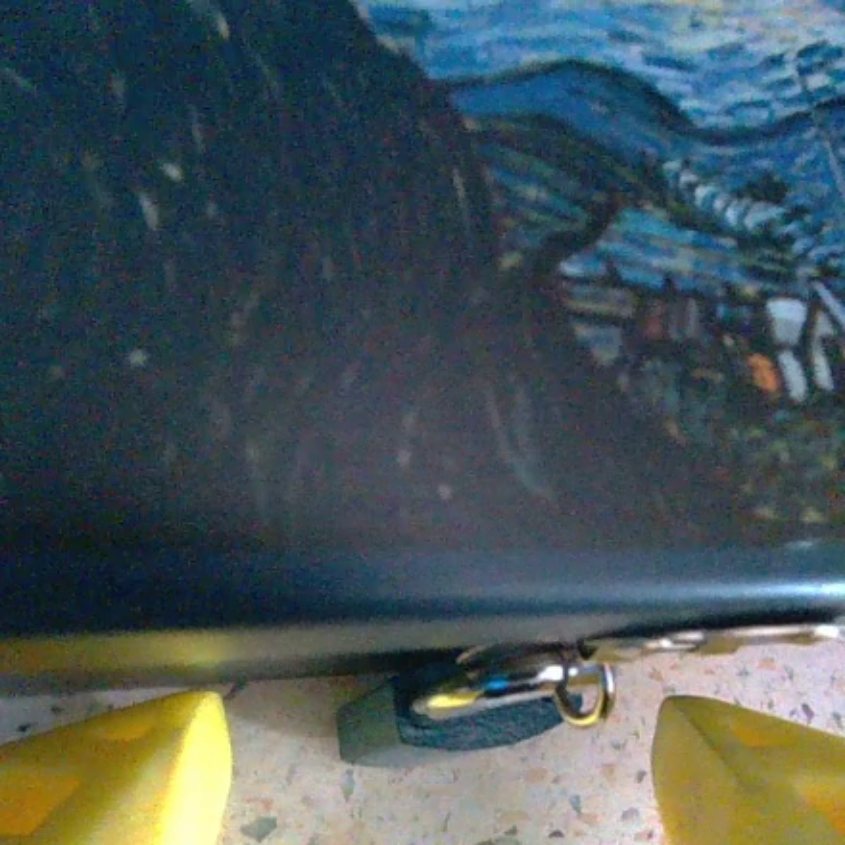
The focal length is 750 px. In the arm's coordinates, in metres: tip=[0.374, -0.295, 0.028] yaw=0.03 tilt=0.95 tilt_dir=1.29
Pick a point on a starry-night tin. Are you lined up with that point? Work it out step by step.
Starry-night tin: at (296, 308)
Going straight down, the gripper lands at: (440, 734)
Gap right in the image ≈ -0.033 m
Gap up in the image ≈ 0.016 m
Image right, in the arm's axes = (cos(yaw), sin(yaw)) = (cos(0.03), sin(0.03)) = (1.000, 0.030)
Image up, in the arm's axes = (-sin(yaw), cos(yaw)) = (-0.030, 1.000)
Move = gap right × image right + gap up × image up = -0.033 × (1.000, 0.030) + 0.016 × (-0.030, 1.000) = (-0.033, 0.015) m
New position = tip + move = (0.374, -0.295) + (-0.033, 0.015) = (0.341, -0.280) m
Length of the move = √((-0.033)² + 0.015²) = 0.036 m
Lined up (within 0.02 m)? 0.036 ≥ 0.02, so no
